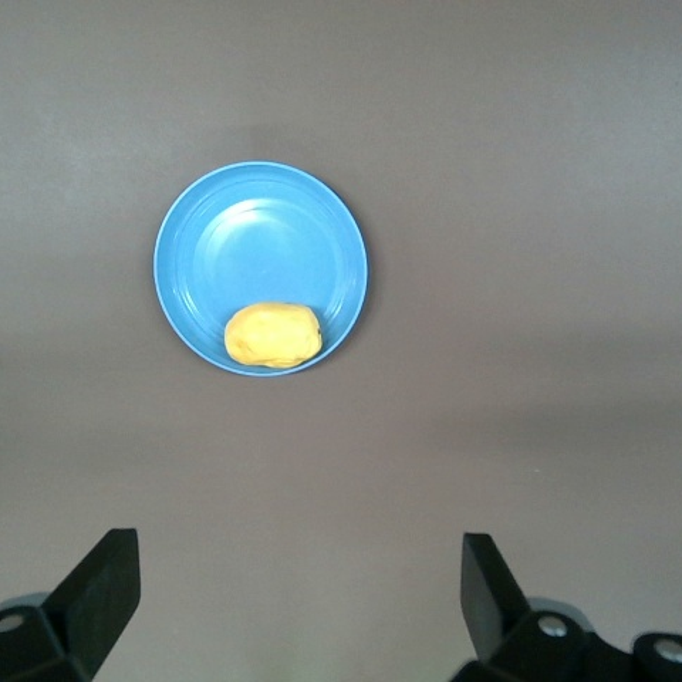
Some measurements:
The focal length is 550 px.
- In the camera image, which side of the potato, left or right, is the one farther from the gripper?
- Left.
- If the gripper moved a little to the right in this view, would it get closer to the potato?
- No.
